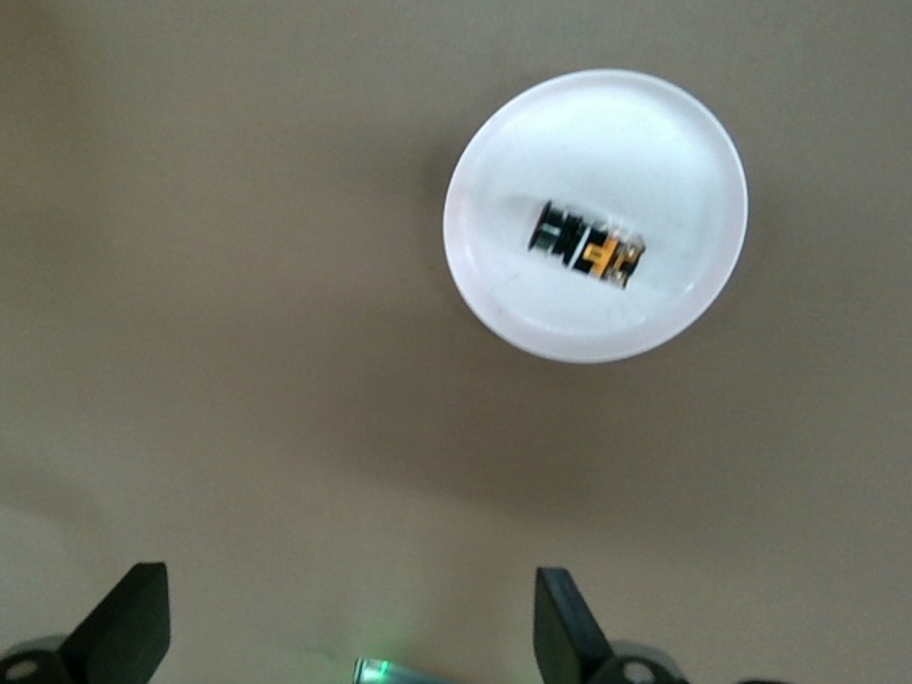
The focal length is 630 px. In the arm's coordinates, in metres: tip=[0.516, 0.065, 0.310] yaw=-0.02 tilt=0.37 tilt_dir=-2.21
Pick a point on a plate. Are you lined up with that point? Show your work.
Plate: pixel (524, 304)
Where the gripper would land: (474, 268)
Error right in the picture ≈ 0.035 m
Error up in the picture ≈ -0.024 m
Picture right, in the arm's axes = (cos(yaw), sin(yaw)) = (cos(-0.02), sin(-0.02)) = (1.000, -0.020)
Picture up, in the arm's axes = (-sin(yaw), cos(yaw)) = (0.020, 1.000)
Move = error right · picture right + error up · picture up = 0.035 · (1.000, -0.020) + (-0.024) · (0.020, 1.000) = (0.035, -0.025) m
Goal = tip + move = (0.516, 0.065) + (0.035, -0.025) = (0.551, 0.040) m
Distance to move = √(0.035² + (-0.025)²) = 0.043 m
Lined up (within 0.02 m)? 0.043 ≥ 0.02, so no
